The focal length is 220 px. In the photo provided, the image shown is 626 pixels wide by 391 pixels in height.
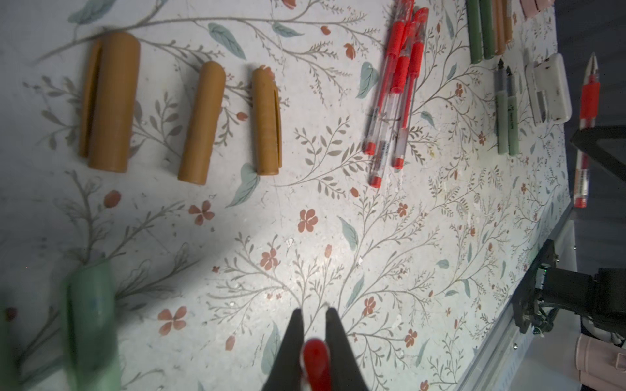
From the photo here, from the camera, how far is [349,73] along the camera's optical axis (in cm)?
17.3

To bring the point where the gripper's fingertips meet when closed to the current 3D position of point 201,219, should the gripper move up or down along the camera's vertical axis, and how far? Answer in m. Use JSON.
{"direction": "up", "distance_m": 0.038}

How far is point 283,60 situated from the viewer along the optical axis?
5.69 inches

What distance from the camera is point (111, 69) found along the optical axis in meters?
0.093

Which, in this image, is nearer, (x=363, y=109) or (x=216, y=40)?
(x=216, y=40)

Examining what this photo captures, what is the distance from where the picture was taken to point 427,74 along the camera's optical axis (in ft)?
0.741

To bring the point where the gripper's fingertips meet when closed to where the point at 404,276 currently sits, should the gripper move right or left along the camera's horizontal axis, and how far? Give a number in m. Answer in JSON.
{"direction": "right", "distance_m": 0.089}

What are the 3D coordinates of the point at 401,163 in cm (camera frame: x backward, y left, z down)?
(-19.6, -7.9, -2.7)

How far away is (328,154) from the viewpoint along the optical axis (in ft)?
0.539

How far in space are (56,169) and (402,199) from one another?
226 millimetres

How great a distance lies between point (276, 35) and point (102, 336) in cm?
17.4

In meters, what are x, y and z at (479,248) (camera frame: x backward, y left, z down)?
(-0.291, -0.221, 0.066)

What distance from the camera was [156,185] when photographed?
11.0cm

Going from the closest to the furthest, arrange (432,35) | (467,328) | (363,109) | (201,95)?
(201,95), (363,109), (432,35), (467,328)

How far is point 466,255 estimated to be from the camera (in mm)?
274

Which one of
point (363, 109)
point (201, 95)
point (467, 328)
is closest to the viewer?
point (201, 95)

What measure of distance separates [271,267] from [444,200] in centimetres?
20.6

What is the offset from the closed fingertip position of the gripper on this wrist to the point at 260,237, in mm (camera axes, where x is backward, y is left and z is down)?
(-44, 33, -25)

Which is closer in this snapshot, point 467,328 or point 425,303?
point 425,303

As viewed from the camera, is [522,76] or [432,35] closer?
[432,35]

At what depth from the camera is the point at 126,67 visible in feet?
0.313

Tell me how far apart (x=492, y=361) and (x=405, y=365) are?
0.209 metres

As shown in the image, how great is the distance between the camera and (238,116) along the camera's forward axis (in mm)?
130

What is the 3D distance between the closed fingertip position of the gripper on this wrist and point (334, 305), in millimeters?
81

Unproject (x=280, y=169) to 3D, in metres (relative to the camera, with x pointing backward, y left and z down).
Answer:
(-0.145, 0.021, -0.016)

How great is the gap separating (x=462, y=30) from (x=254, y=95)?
27.8 centimetres

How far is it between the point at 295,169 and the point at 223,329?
0.332 feet
